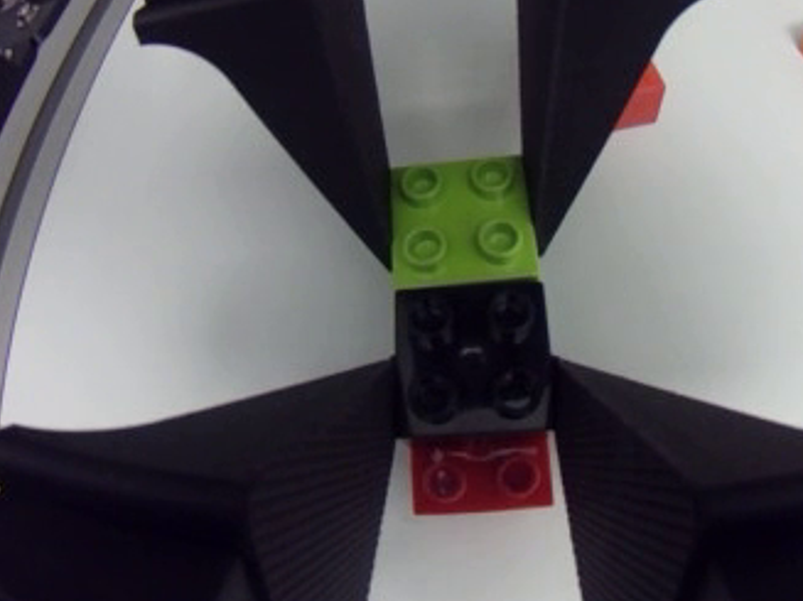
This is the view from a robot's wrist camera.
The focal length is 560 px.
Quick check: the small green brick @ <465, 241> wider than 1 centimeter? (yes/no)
Yes
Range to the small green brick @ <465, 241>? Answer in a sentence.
The small green brick @ <465, 241> lies at roughly 12.0 centimeters from the camera.
